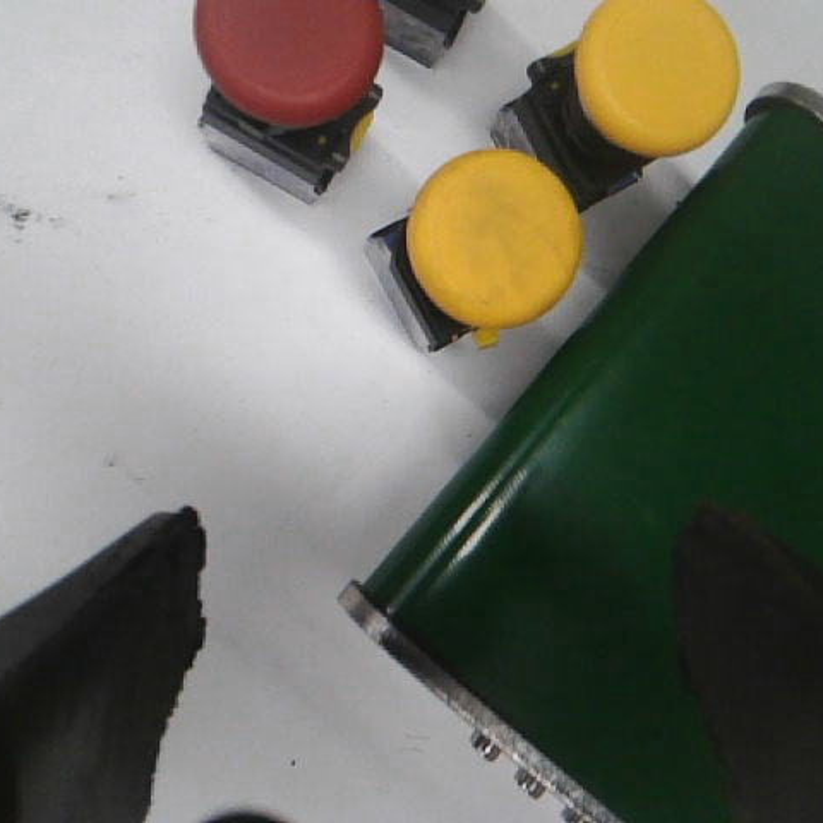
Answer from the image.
From the camera's view, the hand is located, with respect to the red button at pixel [294, 60], on the right.
Carrying the red button at pixel [294, 60] to the yellow button at pixel [659, 69] means a horizontal move to the right in the frame.
The vertical direction in the image that takes the gripper away from the red button at pixel [294, 60] is down.
